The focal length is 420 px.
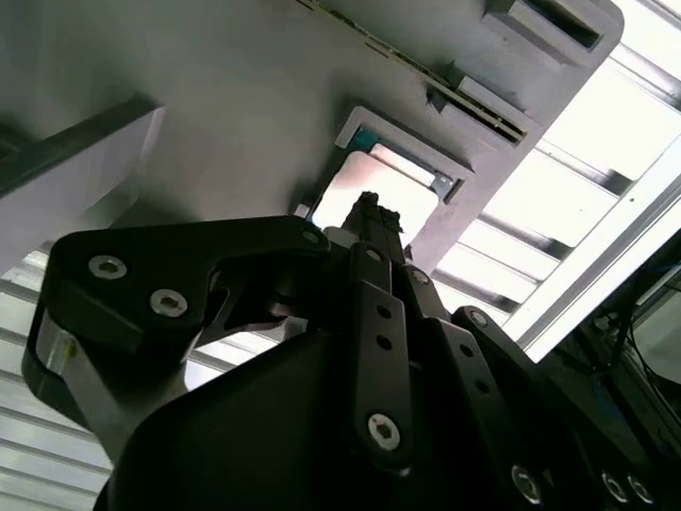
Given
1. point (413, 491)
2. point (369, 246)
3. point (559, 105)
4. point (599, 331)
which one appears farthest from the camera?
point (599, 331)

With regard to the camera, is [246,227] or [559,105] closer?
[246,227]

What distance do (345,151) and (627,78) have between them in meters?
0.116

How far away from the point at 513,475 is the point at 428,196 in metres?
0.123

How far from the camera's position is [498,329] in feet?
0.384

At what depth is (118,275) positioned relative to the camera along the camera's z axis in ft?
0.240

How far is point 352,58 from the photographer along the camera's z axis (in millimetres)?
161

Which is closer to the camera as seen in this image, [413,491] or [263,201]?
[413,491]

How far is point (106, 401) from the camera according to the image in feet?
0.213

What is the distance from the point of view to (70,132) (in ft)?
0.431

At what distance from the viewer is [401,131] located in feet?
0.537

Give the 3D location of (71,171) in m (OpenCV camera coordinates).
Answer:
(-0.081, -0.025, 0.126)

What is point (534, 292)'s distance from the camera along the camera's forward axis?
0.224m

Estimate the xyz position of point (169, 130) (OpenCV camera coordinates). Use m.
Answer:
(-0.072, -0.052, 0.179)

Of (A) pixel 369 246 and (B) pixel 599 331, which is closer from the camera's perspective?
(A) pixel 369 246

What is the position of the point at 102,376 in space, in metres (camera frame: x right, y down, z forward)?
(-0.037, 0.020, 0.066)

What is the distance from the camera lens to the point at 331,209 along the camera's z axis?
178 millimetres

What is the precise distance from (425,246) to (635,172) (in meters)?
0.098

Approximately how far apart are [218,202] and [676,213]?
21.3 centimetres

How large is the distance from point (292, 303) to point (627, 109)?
163 mm

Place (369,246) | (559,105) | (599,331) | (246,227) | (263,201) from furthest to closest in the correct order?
1. (599,331)
2. (263,201)
3. (559,105)
4. (369,246)
5. (246,227)

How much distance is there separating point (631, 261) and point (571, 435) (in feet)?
0.536

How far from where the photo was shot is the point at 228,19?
156 millimetres
